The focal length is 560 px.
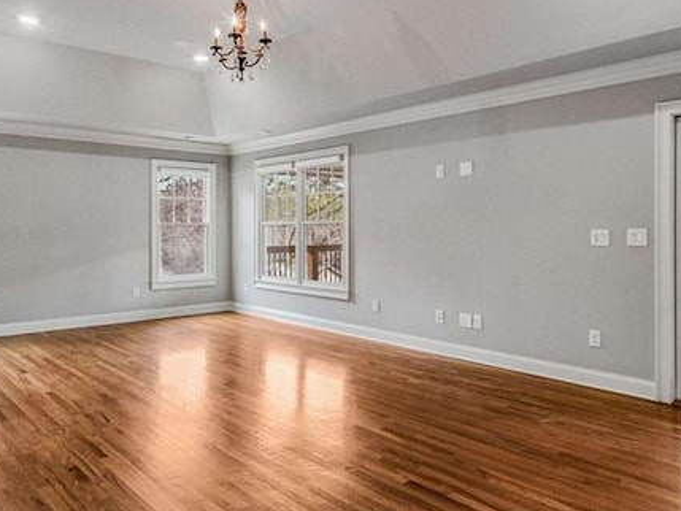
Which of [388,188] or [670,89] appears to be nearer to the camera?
[670,89]

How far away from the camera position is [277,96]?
6.16m

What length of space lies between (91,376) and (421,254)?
339 cm

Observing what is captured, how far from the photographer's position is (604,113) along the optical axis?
4.61m

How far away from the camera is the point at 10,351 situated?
5.44 metres

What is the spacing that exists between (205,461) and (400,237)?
12.0ft

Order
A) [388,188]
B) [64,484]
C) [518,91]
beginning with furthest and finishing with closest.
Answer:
[388,188], [518,91], [64,484]

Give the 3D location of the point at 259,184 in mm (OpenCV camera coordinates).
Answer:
(-1166, -1003, 7948)

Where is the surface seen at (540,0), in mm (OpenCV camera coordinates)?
(1314, -1693, 3948)

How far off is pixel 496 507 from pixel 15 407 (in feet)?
10.5

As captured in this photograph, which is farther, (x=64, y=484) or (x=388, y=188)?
(x=388, y=188)

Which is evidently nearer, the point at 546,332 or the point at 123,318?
the point at 546,332

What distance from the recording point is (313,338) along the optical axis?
21.1ft

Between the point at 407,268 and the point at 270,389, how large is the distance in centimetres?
229

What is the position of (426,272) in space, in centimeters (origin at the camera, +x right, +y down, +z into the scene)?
(86, 17, 587)

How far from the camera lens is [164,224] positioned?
25.5 feet

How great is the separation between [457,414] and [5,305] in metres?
5.31

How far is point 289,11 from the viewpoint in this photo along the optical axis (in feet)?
15.4

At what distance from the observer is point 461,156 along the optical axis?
18.2ft

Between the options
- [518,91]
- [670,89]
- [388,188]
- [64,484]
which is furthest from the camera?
[388,188]

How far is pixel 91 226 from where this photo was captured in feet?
22.9

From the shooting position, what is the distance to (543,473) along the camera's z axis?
9.75 feet

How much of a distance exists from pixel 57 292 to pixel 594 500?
6.19 metres
